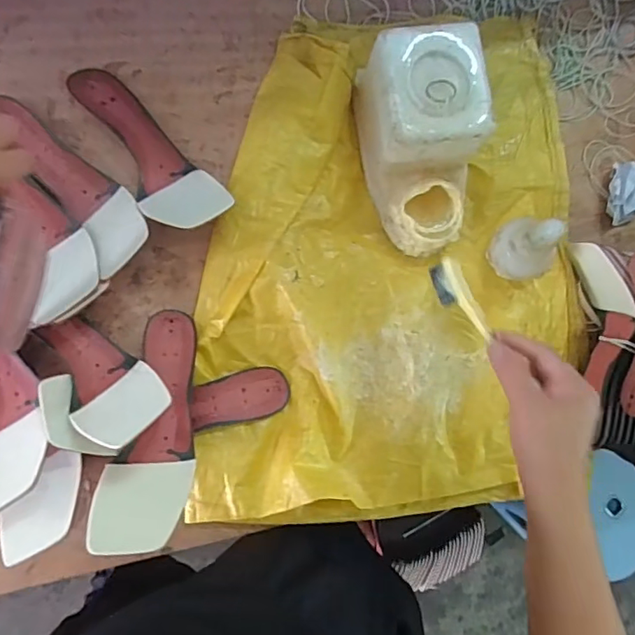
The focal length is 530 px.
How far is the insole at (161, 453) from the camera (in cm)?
54.0
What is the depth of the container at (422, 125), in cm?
55.8
